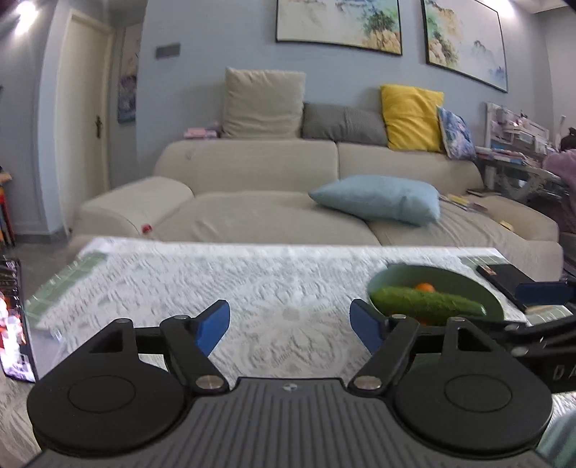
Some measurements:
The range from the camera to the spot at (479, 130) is 1.478 m.
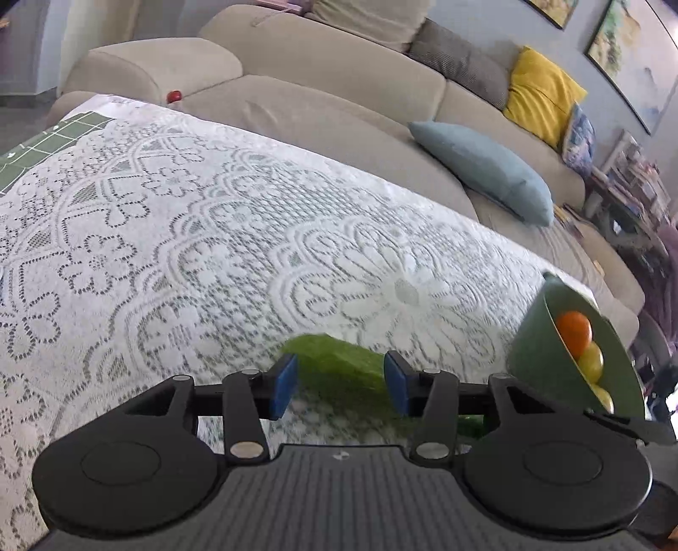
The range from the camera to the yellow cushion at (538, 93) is 1.051 m.
